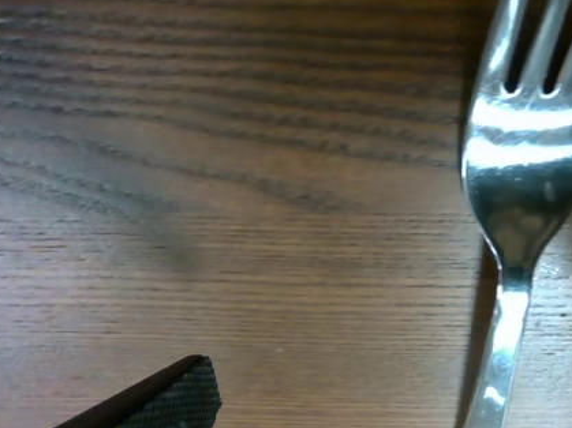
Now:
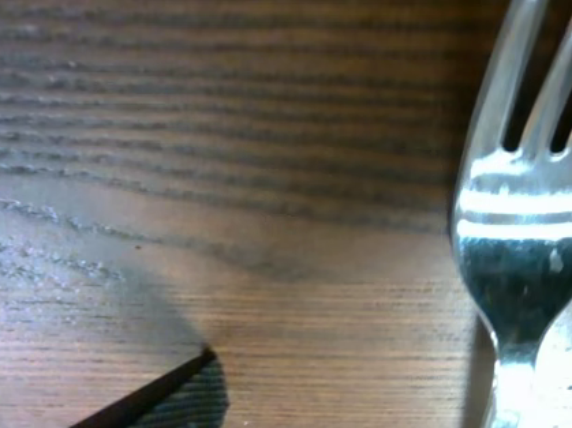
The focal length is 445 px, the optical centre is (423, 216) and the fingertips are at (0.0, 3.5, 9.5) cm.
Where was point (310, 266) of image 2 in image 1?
[341, 198]
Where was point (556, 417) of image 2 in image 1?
[550, 344]
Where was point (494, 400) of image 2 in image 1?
[496, 324]
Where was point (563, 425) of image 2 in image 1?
[556, 352]
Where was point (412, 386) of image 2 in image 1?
[425, 313]
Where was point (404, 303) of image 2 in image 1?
[421, 233]
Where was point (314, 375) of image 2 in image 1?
[341, 303]
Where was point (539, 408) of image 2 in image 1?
[536, 334]
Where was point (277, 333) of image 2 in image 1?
[310, 262]
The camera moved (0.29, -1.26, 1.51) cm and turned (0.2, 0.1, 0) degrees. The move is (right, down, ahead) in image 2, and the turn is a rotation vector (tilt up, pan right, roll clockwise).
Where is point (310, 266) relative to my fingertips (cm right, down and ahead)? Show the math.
In image 1: (341, 198)
Lens distortion: small
With the camera's turn undone = (341, 198) rotated by (-0.2, -0.1, 0) degrees = (340, 200)
Parallax in y = 200 − 266 = -66 px
Pixels from centre = 200 − 216 = -16 px
Depth = (focal length × move down − pixels from centre × move ahead) ÷ parallax = (445 × (-1.26) − (-16) × 1.51) ÷ (-66) = (-560.7 − (-24.16)) ÷ (-66) = -536.54 ÷ (-66) = 8.1 cm
Right of the camera = (x − centre x) × depth ÷ focal length = (310 − 423) × 8.1 ÷ 445 = -2.1 cm
Down from the camera = (y − centre y) × depth ÷ focal length = (266 − 216) × 8.1 ÷ 445 = 0.9 cm
Offset = (right, down, depth) − fingertips = (-2.1, 0.9, 8.1) − (0.0, 3.5, 9.5) = (-2.1, -2.6, -1.4) cm
Would the fingertips close on that exact spot? no
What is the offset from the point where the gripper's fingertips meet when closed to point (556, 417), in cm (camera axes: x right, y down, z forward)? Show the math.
In image 1: (550, 344)
Lens distortion: small
With the camera's turn undone = (550, 344) rotated by (-0.2, -0.1, 0) degrees = (549, 346)
Parallax in y = 346 − 417 = -71 px
Pixels from centre = 346 − 216 = 130 px
Depth = (focal length × move down − pixels from centre × move ahead) ÷ parallax = (445 × (-1.26) − 130 × 1.51) ÷ (-71) = (-560.7 − 196.3) ÷ (-71) = -757 ÷ (-71) = 10.7 cm
Right of the camera = (x − centre x) × depth ÷ focal length = (556 − 423) × 10.7 ÷ 445 = 3.2 cm
Down from the camera = (y − centre y) × depth ÷ focal length = (417 − 216) × 10.7 ÷ 445 = 4.8 cm
Offset = (right, down, depth) − fingertips = (3.2, 4.8, 10.7) − (0.0, 3.5, 9.5) = (3.2, 1.3, 1.2) cm
Would the fingertips close on that exact spot? maybe
